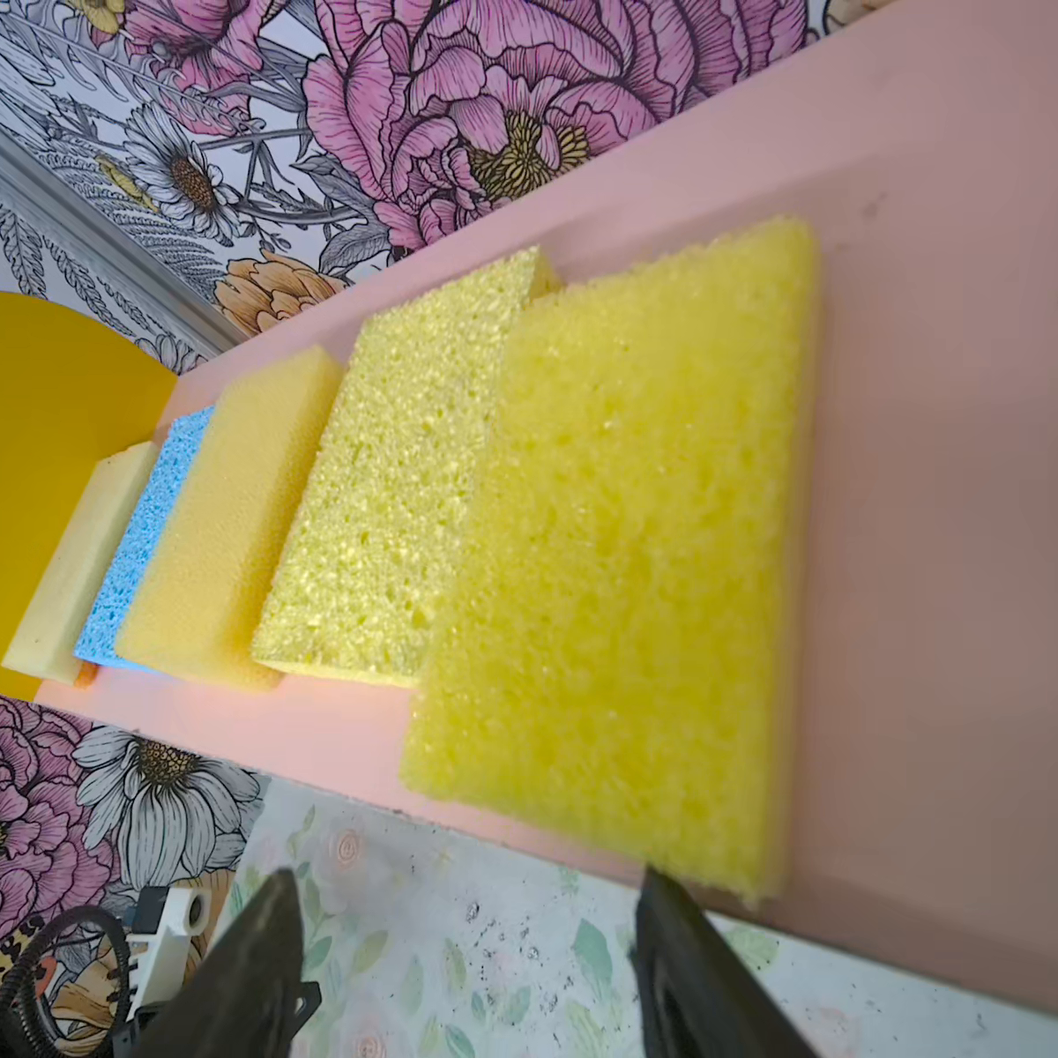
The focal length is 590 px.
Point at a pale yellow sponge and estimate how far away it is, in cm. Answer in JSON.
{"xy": [362, 582], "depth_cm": 15.8}
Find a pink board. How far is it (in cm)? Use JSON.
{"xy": [1056, 174], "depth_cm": 10.8}
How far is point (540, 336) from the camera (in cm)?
13.7
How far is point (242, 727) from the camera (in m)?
0.192
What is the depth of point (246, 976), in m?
0.069
